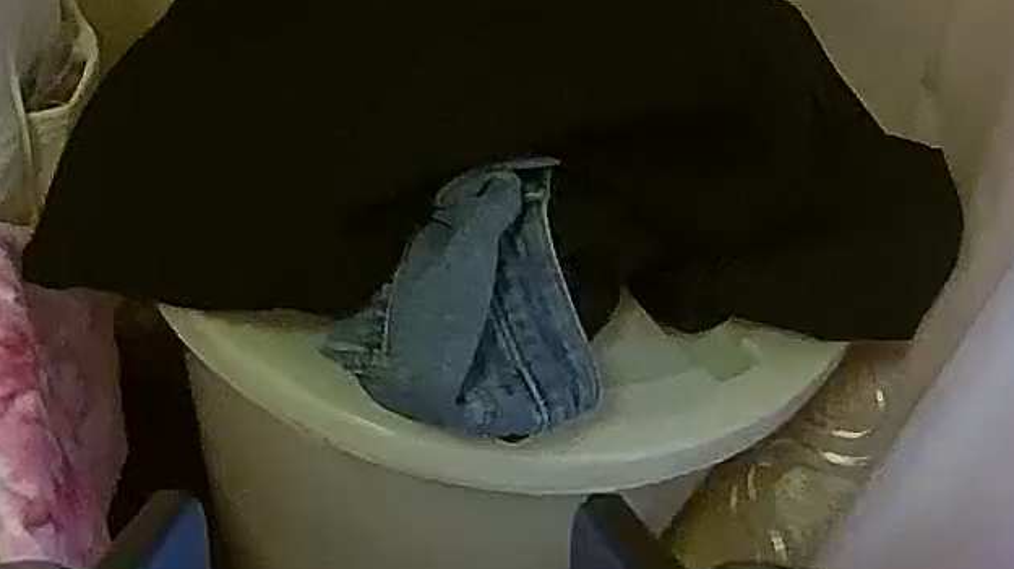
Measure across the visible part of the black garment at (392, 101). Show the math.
Physical size ≈ 48.5 cm
Opposite edges: (96, 88), (879, 125)
Apparent size = √((879 − 96)² + (125 − 88)²) = 784 px
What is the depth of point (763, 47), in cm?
64.5
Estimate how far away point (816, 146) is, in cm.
65.5
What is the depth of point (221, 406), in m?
0.668
